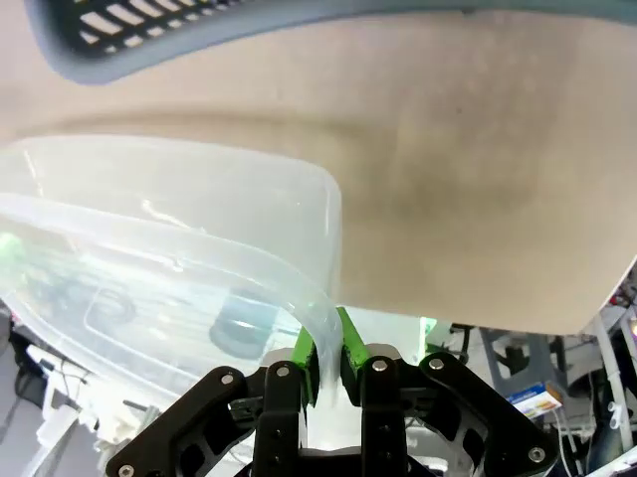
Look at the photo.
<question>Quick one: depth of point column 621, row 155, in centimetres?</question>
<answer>About 16.6 cm.</answer>
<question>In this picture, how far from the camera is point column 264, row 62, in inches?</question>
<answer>About 7.2 in.</answer>
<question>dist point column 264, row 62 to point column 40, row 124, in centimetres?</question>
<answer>About 21.6 cm.</answer>
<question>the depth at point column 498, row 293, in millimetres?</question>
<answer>About 262 mm.</answer>
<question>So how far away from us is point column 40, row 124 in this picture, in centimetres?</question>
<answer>About 23.4 cm.</answer>
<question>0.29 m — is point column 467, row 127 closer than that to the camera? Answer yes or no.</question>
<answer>Yes.</answer>
